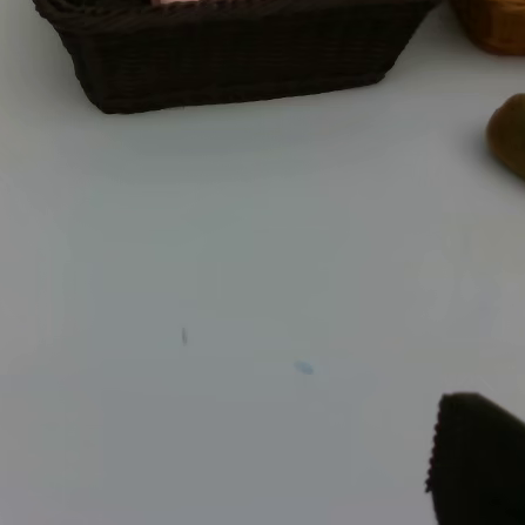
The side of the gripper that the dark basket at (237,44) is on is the right.
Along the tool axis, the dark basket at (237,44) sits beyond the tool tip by 411 millimetres.
